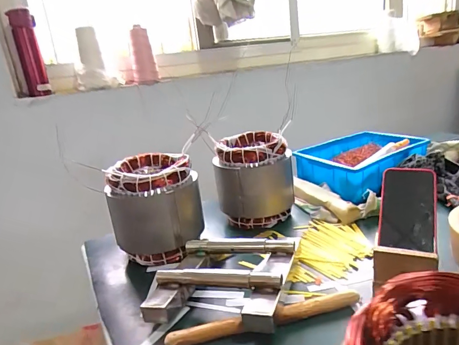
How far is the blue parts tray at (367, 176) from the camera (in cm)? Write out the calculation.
Opposite edges: (297, 177), (430, 140)
True size ≈ 33.1 cm
Size in the image = √((430 − 297)² + (177 − 140)²) = 138 px
Focal length ≈ 360 px
Depth = focal length × true size / size in the image = 360 × 33.1 / 138 = 86.3 cm
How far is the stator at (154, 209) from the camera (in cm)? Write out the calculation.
Opposite edges: (154, 152), (154, 266)
True size ≈ 20.3 cm
Size in the image = 266 − 152 = 114 px
Depth = focal length × true size / size in the image = 360 × 20.3 / 114 = 64.1 cm
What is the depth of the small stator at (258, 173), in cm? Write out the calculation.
Opposite edges: (253, 131), (253, 228)
True size ≈ 19.8 cm
Size in the image = 228 − 131 = 97 px
Depth = focal length × true size / size in the image = 360 × 19.8 / 97 = 73.5 cm
